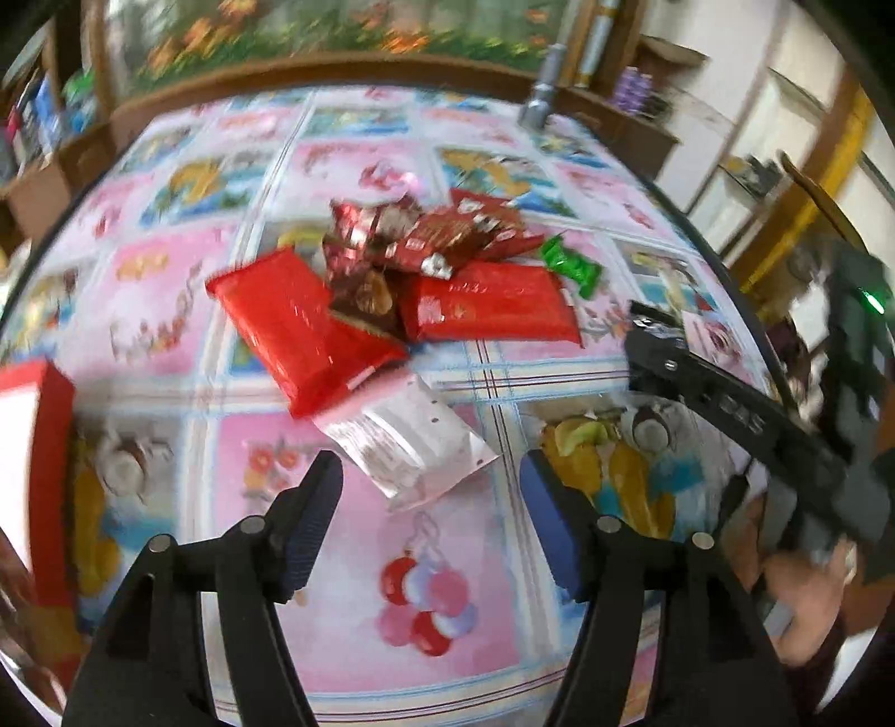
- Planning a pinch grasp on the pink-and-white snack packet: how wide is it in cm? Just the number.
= 6
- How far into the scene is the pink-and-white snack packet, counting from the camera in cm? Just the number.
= 14
